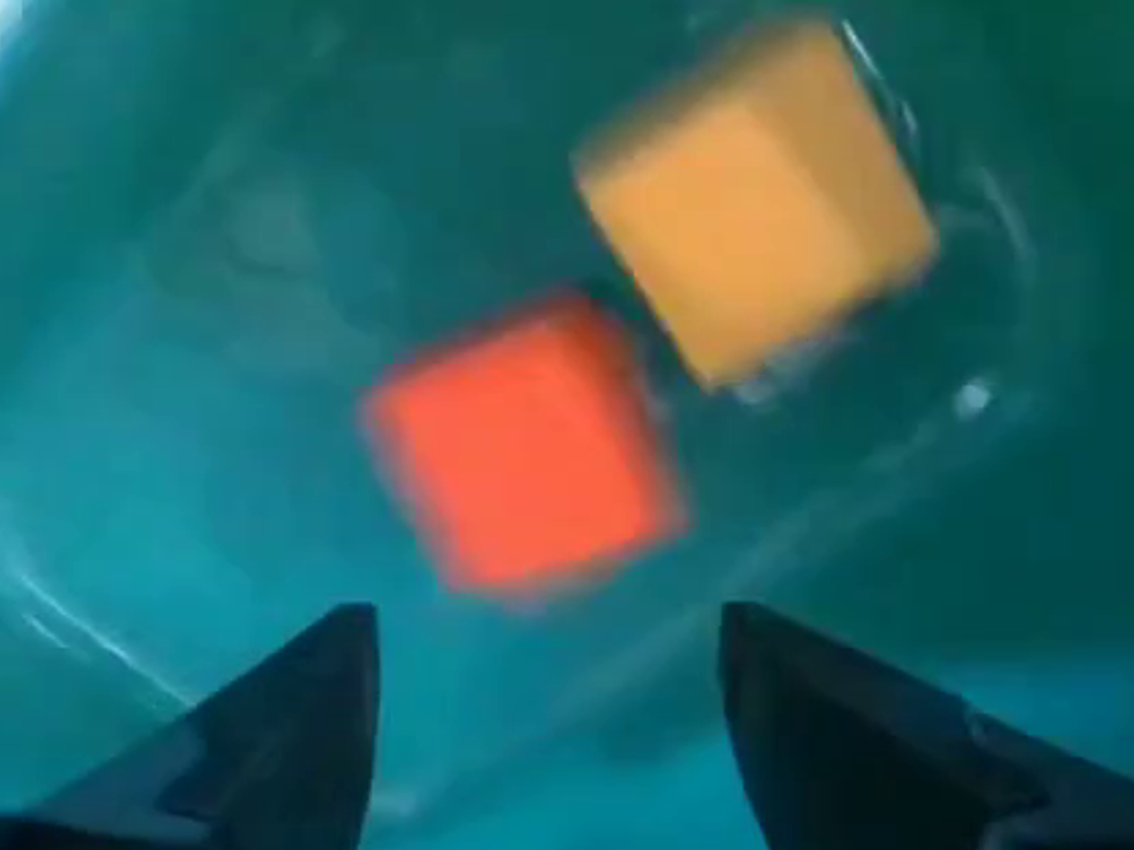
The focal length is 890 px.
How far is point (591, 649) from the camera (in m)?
0.170
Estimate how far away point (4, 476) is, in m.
0.163
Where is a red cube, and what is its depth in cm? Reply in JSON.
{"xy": [526, 482], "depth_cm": 11.4}
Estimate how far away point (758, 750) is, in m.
0.093
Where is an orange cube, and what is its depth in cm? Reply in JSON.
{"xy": [755, 195], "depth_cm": 9.7}
